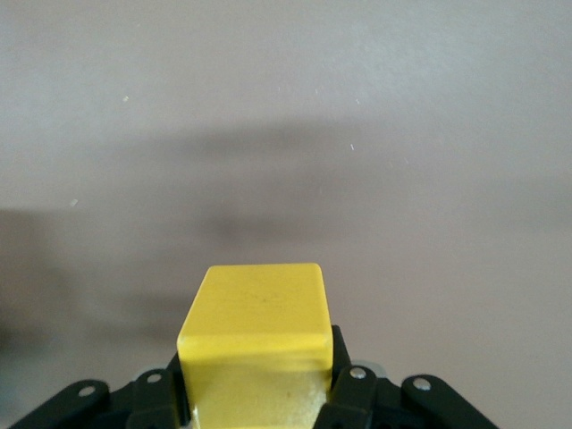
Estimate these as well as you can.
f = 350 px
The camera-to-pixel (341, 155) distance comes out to 36.6 centimetres.
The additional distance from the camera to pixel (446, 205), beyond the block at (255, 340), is 25.6 centimetres.
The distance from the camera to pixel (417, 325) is 42.0 centimetres.
